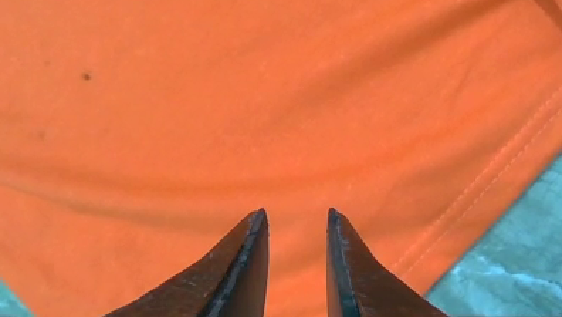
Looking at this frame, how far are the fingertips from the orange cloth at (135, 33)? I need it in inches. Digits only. 6.2
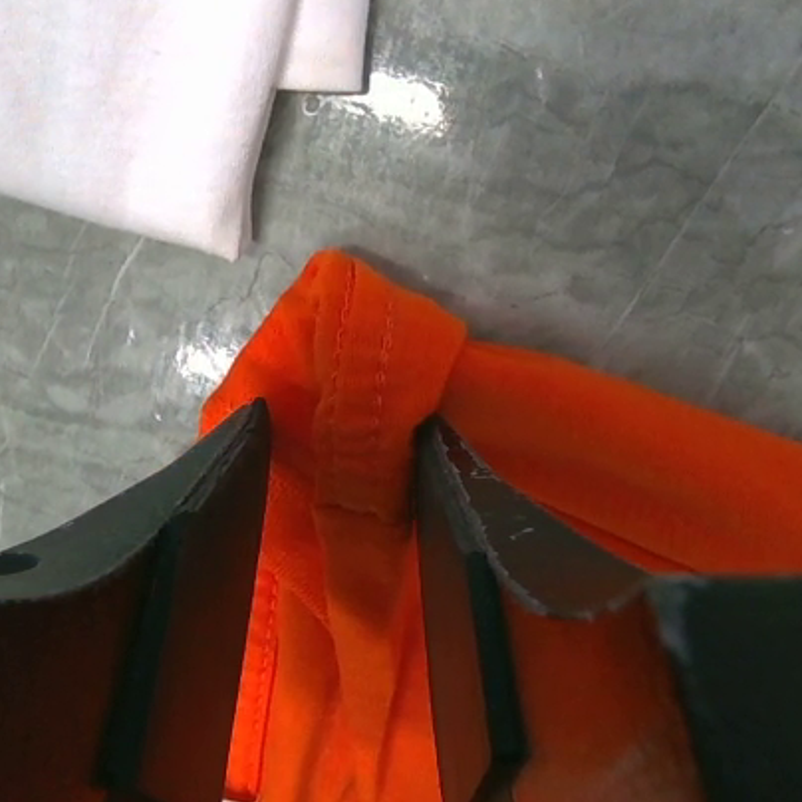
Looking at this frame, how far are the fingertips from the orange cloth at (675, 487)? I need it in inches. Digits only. 2.5
